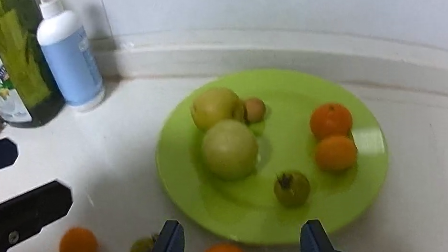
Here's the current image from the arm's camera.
If claim one is that the small orange fruit @ column 337, row 152 is narrower than the green plate @ column 244, row 210 and claim two is that the small orange fruit @ column 337, row 152 is wider than the green plate @ column 244, row 210, which is accurate, claim one or claim two?
Claim one
If a sorter got both items wrong, which would it have put in the 'small' bin: the small orange fruit @ column 337, row 152 or the green plate @ column 244, row 210?
The green plate
